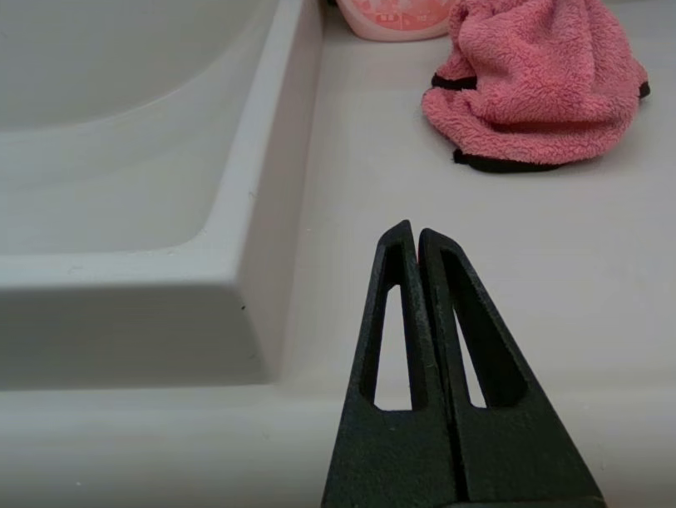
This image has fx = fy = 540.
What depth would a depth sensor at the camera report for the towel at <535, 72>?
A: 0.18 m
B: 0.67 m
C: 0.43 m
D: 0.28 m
D
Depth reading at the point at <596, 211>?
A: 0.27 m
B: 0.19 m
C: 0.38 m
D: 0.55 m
A
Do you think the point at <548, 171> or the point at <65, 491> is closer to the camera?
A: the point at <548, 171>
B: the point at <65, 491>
B
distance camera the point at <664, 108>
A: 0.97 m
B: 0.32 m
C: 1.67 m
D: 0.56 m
B
